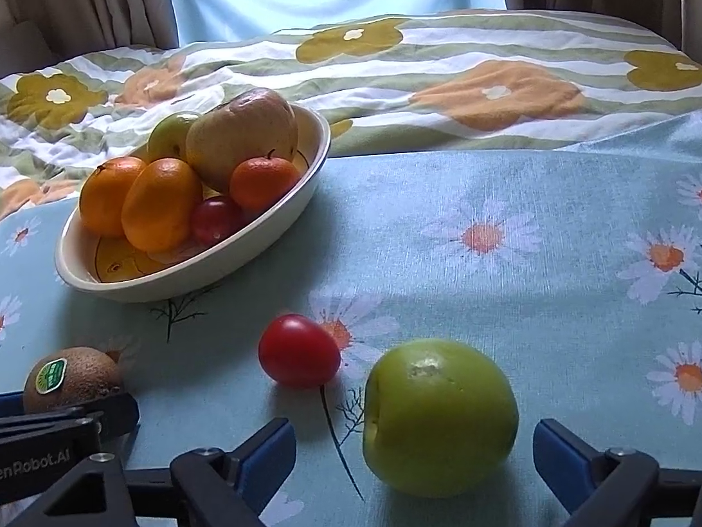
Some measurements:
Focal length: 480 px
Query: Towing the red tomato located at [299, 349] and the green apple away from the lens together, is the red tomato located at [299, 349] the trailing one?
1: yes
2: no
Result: 2
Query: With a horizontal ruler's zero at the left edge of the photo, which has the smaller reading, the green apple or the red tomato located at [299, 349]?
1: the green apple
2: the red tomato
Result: 2
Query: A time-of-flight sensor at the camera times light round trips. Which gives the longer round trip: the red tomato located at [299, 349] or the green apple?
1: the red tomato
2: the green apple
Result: 1
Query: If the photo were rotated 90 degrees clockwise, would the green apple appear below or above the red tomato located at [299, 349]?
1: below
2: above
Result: 1
